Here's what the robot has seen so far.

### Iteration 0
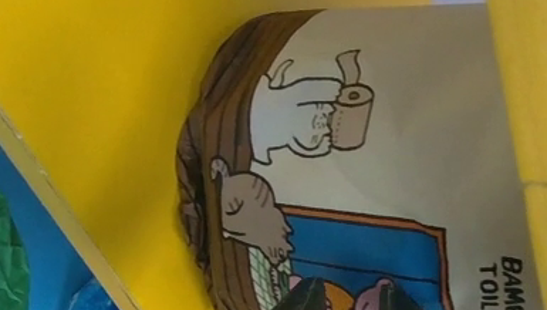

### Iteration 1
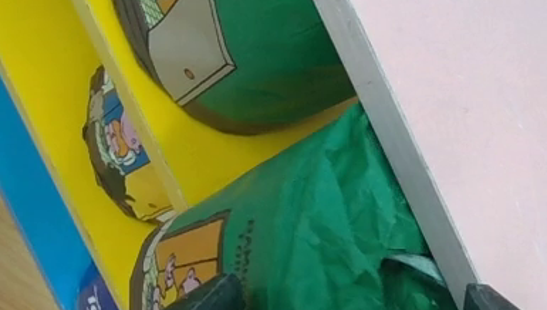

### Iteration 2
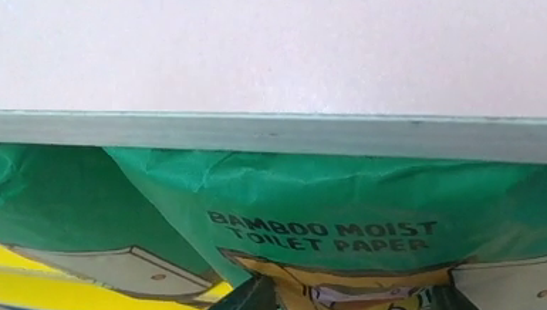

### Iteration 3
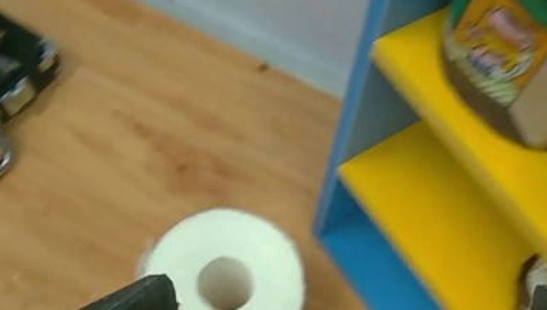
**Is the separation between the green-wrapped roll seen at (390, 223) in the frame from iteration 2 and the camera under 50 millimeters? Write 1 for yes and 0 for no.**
0

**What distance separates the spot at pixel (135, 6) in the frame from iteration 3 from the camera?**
Maybe 700 millimeters.

